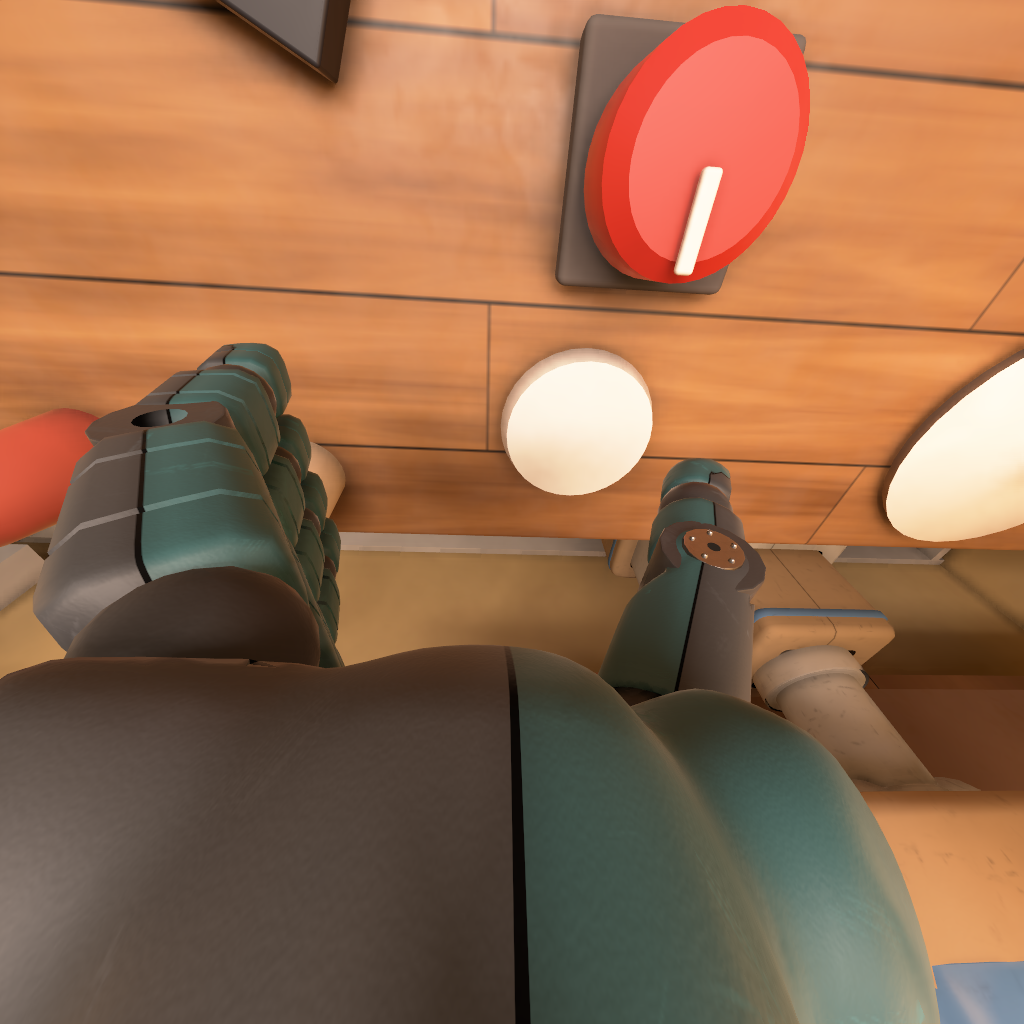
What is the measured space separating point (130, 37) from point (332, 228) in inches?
4.31

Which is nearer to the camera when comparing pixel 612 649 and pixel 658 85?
pixel 612 649

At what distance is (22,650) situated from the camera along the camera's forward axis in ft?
3.082

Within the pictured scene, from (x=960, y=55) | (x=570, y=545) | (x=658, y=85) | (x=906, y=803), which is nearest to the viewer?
(x=658, y=85)

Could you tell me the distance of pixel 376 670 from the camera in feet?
0.120

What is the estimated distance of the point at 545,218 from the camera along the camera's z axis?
0.758 feet

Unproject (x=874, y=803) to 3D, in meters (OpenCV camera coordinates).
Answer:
(0.299, 0.240, 0.298)

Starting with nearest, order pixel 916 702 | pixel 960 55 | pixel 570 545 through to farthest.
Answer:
1. pixel 960 55
2. pixel 916 702
3. pixel 570 545

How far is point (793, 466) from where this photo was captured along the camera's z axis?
1.151 ft

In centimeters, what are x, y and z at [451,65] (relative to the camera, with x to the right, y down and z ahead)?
(-3.2, -23.6, 19.1)

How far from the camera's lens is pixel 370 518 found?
380 millimetres

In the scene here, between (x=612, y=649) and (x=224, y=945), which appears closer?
(x=224, y=945)

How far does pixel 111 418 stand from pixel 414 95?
0.241 meters

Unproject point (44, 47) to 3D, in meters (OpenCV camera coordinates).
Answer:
(-0.239, -0.238, 0.185)

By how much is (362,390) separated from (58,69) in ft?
0.674

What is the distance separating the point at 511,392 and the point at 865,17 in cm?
26.2

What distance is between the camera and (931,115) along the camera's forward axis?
20.6 centimetres

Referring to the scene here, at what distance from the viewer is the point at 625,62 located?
0.178 meters

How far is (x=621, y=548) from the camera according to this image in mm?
790

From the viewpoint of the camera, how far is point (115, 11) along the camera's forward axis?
0.585 feet

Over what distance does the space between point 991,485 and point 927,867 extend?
13.01 inches

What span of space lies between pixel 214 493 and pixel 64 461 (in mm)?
364

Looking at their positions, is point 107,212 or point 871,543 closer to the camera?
point 107,212
